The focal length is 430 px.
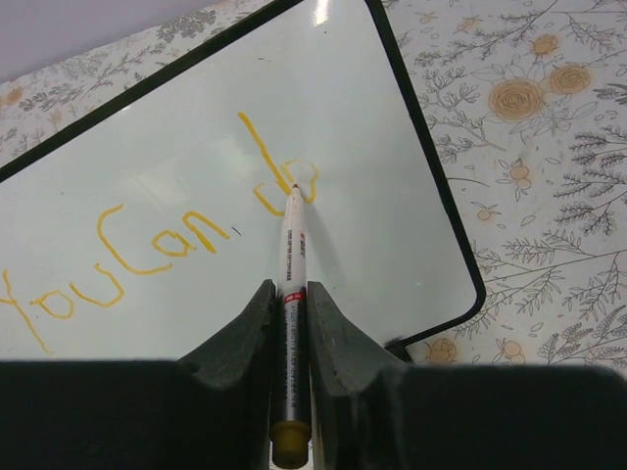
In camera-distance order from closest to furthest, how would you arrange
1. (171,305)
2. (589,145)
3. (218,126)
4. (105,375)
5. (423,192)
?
(105,375) < (218,126) < (423,192) < (171,305) < (589,145)

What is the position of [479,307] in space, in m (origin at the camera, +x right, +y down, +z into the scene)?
(0.103, 0.045, 0.266)

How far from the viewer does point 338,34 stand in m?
0.18

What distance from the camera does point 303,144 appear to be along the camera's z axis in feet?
0.66

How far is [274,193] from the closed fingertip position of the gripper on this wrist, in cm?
7.8

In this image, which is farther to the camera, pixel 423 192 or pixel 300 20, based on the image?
pixel 423 192

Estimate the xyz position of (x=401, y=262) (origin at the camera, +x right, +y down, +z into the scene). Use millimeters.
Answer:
(49, 16, 243)

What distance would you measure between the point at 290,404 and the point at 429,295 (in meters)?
0.18

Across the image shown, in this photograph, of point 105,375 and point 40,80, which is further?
point 40,80

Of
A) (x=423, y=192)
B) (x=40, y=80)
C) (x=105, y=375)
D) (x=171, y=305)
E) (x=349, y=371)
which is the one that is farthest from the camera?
(x=40, y=80)

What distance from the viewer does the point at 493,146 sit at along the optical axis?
1.103 ft

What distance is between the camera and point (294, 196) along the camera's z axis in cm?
20.3

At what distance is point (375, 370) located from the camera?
75mm

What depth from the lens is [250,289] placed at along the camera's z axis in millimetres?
244

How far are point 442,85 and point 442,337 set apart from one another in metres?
0.21

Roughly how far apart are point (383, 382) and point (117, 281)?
229 millimetres

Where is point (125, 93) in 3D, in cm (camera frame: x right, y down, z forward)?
(-8.4, -6.3, 18.6)

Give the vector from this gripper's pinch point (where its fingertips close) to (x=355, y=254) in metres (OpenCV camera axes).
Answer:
(0.030, -0.009, 0.088)

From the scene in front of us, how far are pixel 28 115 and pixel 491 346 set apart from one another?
0.59 m

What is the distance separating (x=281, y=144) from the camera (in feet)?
0.66

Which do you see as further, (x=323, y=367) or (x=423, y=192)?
(x=423, y=192)

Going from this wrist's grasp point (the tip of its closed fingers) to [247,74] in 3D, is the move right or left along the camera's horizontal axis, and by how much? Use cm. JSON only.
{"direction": "left", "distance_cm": 2.2}

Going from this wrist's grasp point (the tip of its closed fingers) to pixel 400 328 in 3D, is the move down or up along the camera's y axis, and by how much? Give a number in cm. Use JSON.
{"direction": "down", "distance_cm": 3.9}

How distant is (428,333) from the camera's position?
27.4 centimetres

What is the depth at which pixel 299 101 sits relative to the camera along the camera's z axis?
0.19 metres

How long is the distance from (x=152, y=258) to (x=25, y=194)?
6.9 centimetres

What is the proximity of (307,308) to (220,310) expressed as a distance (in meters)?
0.13
